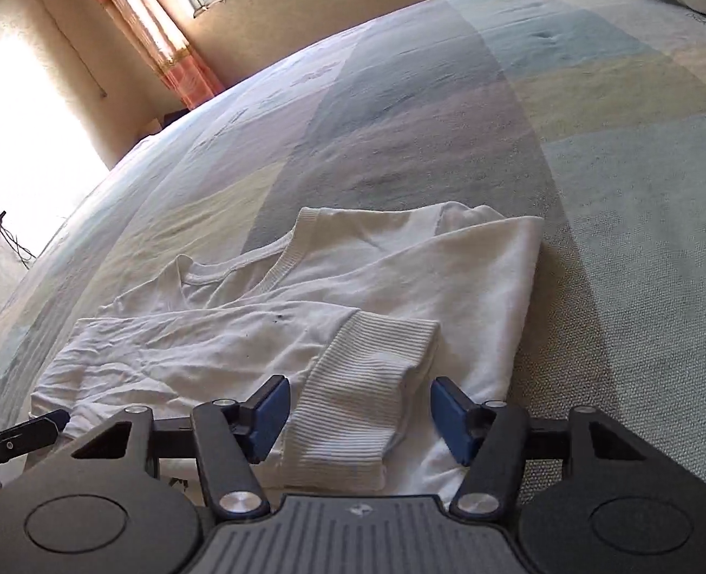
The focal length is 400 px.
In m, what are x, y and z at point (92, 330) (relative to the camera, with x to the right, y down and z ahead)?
(-0.291, 0.047, 0.382)

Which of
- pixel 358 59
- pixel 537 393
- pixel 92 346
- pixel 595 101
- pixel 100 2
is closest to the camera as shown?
pixel 537 393

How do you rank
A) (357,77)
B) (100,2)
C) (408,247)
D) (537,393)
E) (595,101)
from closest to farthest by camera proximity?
1. (537,393)
2. (408,247)
3. (595,101)
4. (357,77)
5. (100,2)

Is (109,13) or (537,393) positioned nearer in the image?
(537,393)

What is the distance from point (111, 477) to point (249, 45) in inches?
102.67

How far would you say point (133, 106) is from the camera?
2.269 metres

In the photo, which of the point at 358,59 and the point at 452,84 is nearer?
the point at 452,84

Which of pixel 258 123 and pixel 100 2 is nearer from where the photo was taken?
pixel 258 123

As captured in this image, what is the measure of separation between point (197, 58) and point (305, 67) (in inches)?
69.87

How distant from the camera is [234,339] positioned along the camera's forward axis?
242mm

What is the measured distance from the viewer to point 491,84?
1.112 ft

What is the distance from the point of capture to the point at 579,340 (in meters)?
0.148

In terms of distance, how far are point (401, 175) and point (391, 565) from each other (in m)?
0.279

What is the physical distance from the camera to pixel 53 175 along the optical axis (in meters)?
1.715

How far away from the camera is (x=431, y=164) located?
28.8cm

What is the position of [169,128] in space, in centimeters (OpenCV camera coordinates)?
(-74.5, -64.1, 142.5)

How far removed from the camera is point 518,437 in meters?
0.078

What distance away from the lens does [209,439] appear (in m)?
0.079

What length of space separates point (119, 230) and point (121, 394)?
0.445 m

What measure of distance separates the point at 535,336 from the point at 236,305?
19.5 centimetres

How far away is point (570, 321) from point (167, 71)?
2.685 meters

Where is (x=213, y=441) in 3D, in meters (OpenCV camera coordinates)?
(-0.030, 0.033, 0.078)

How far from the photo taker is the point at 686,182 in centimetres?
16.6
